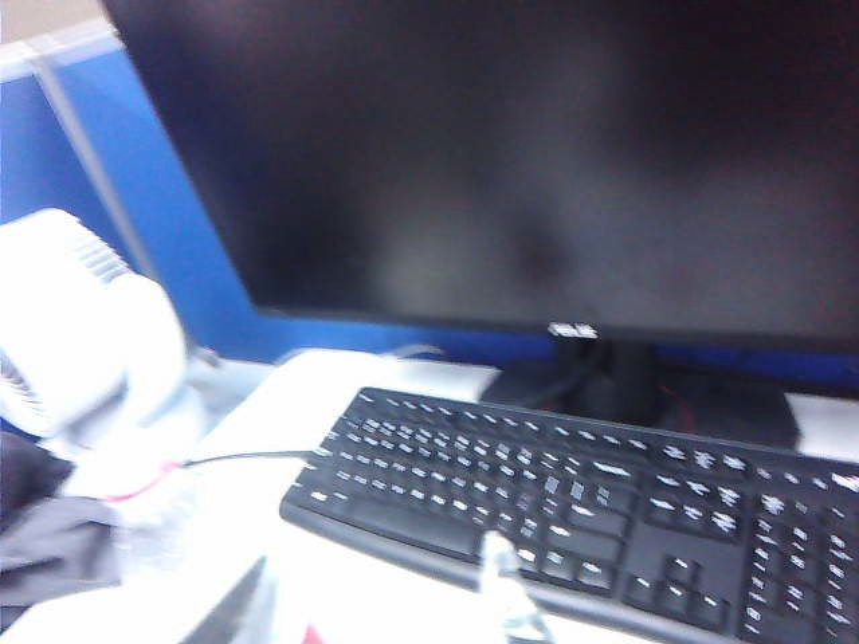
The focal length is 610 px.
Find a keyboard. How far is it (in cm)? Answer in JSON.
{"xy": [651, 533], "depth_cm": 40.2}
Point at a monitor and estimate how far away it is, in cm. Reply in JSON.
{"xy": [622, 171], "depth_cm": 33.7}
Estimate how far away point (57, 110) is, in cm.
78.4
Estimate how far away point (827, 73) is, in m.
0.27
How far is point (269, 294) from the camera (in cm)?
55.0
